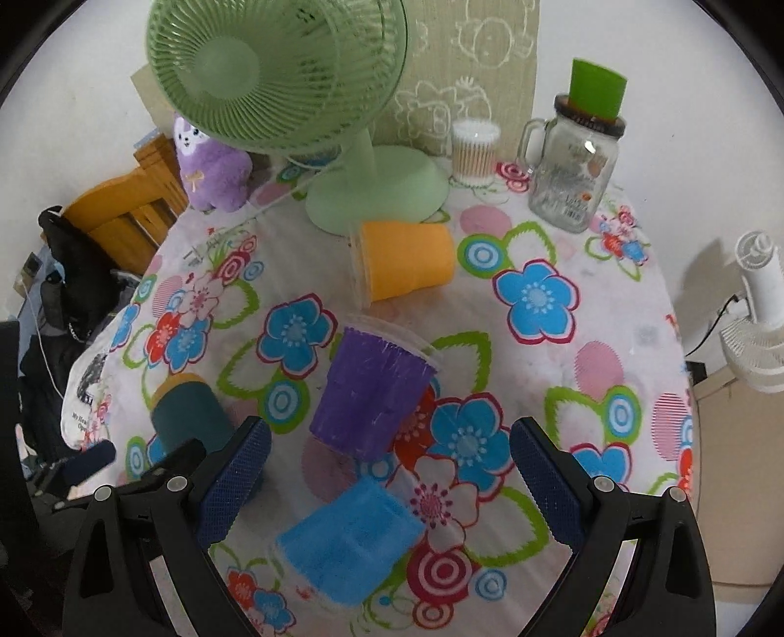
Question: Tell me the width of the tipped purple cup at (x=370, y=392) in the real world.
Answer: 5.8 centimetres

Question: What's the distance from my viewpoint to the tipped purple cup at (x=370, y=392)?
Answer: 17.0 centimetres

